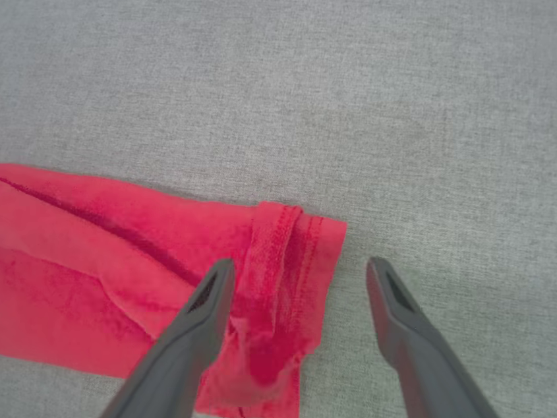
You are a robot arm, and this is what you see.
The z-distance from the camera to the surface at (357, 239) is 16.7 cm.
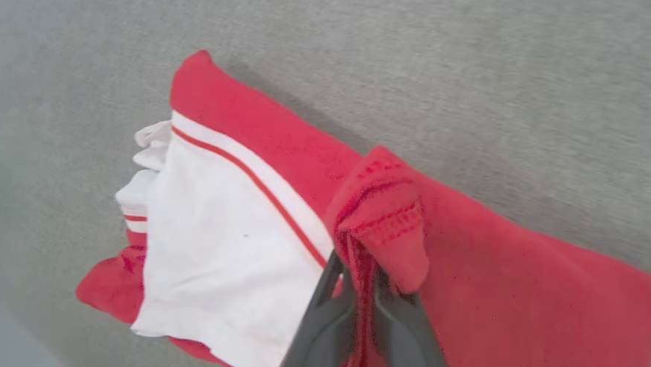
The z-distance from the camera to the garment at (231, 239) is 19.1 cm.
